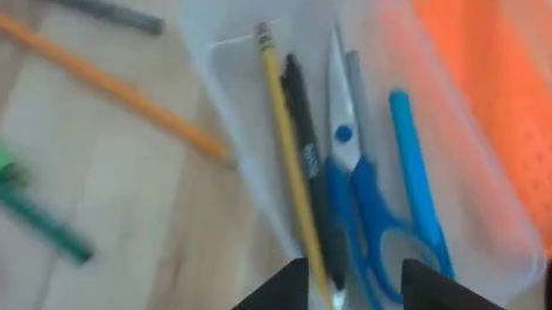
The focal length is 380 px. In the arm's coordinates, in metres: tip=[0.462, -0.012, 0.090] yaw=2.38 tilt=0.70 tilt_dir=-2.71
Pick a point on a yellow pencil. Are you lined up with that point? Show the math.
Yellow pencil: at (297, 190)
Spot straight below the gripper: (282, 294)
Error right in the image ~ 0.003 m
Error up in the image ~ 0.054 m
Image right, in the arm's axes = (cos(yaw), sin(yaw)) = (cos(2.38), sin(2.38)) = (-0.724, 0.690)
Image up, in the arm's axes = (-sin(yaw), cos(yaw)) = (-0.690, -0.724)
Move = error right * image right + error up * image up = 0.003 * (-0.724, 0.690) + 0.054 * (-0.690, -0.724) = (-0.039, -0.037) m
Goal = tip + move = (0.462, -0.012) + (-0.039, -0.037) = (0.423, -0.049) m
Distance to move = sqrt((-0.039)**2 + (-0.037)**2) = 0.054 m
Lined up (within 0.02 m)? 0.054 >= 0.02, so no
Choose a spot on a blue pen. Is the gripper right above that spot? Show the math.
Blue pen: at (417, 171)
Spot straight below the gripper: (282, 294)
Error right in the image ~ 0.075 m
Error up in the image ~ 0.071 m
Image right, in the arm's axes = (cos(yaw), sin(yaw)) = (cos(2.38), sin(2.38)) = (-0.724, 0.690)
Image up, in the arm's axes = (-sin(yaw), cos(yaw)) = (-0.690, -0.724)
Move = error right * image right + error up * image up = 0.075 * (-0.724, 0.690) + 0.071 * (-0.690, -0.724) = (-0.103, 0.000) m
Goal = tip + move = (0.462, -0.012) + (-0.103, 0.000) = (0.359, -0.012) m
Distance to move = sqrt((-0.103)**2 + 0.000**2) = 0.103 m
Lined up (within 0.02 m)? 0.103 >= 0.02, so no
